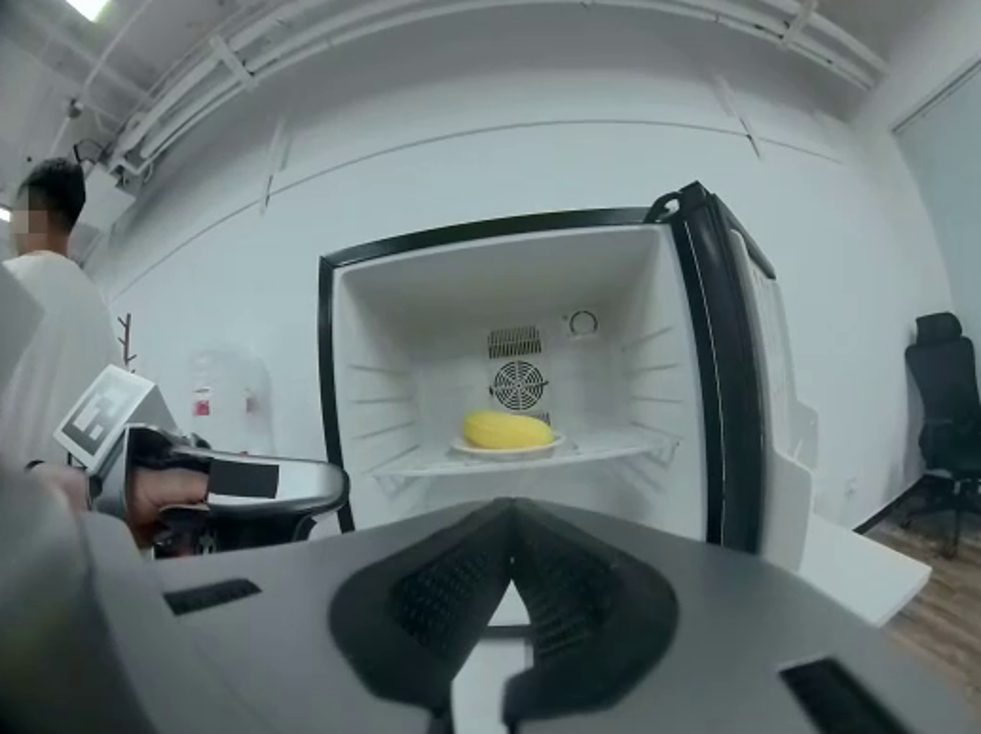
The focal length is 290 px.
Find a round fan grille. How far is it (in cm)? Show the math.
Pixel: (518, 387)
Endpoints: (500, 368), (536, 404)
Apparent size = √((536 - 500)² + (404 - 368)²) = 51 px
Actual size ≈ 8.3 cm
Distance from the camera = focal length · actual size / apparent size = 290 · 8.3 / 51 = 47.2 cm
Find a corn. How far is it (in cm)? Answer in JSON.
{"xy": [507, 433], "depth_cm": 31.7}
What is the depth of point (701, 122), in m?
1.006
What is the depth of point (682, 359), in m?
0.271
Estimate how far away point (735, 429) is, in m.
0.220
